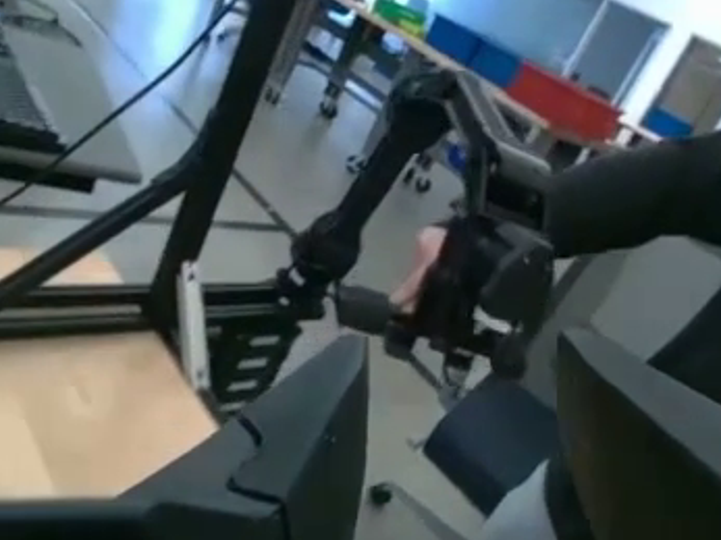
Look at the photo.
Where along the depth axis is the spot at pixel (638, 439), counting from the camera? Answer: About 0.074 m from the camera.
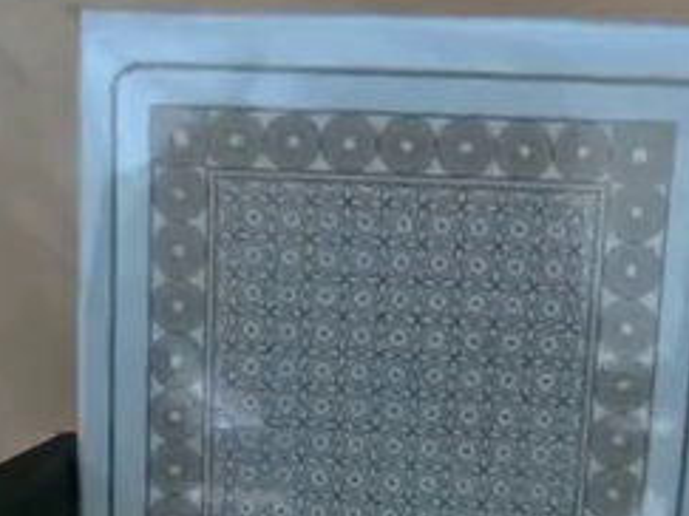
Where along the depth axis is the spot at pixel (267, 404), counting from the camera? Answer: About 0.094 m from the camera.
